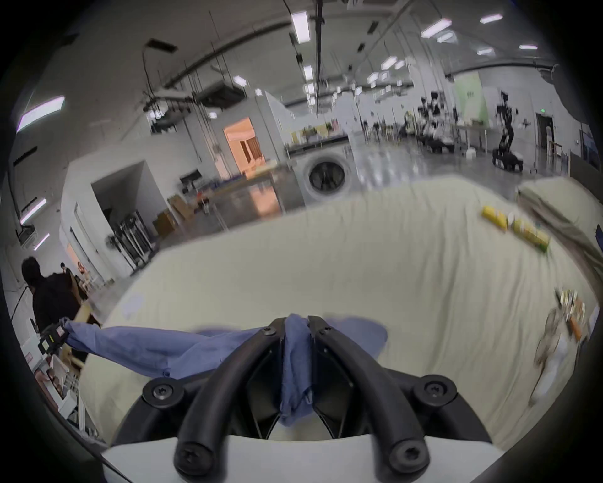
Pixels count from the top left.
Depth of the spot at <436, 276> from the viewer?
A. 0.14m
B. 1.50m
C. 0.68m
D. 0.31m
D
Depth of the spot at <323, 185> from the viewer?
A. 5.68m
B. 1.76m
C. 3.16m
B
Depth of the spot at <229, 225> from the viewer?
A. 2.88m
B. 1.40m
A
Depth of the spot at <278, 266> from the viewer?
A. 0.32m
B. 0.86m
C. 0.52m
C
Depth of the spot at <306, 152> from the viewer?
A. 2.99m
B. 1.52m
B
